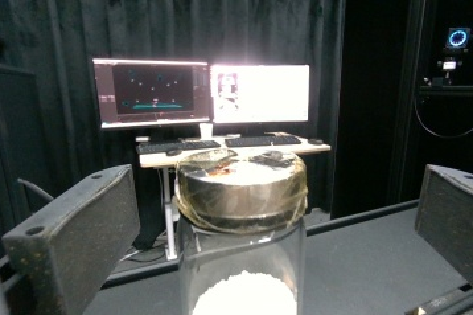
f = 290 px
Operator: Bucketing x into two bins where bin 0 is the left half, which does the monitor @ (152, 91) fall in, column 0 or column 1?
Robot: column 0
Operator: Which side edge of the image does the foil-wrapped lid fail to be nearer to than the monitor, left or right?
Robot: left
